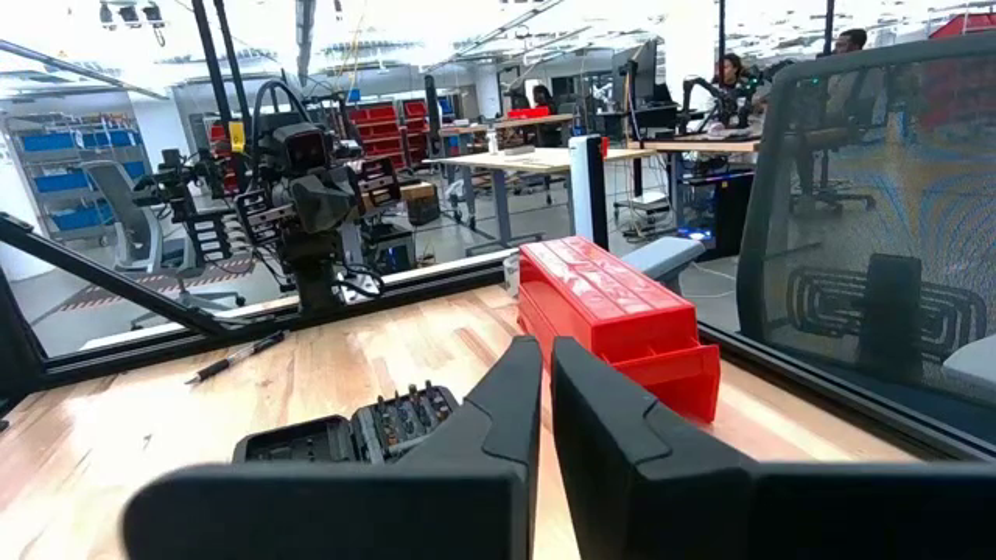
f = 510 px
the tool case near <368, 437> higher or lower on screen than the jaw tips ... lower
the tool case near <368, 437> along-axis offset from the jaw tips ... 241mm
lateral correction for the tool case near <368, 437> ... left
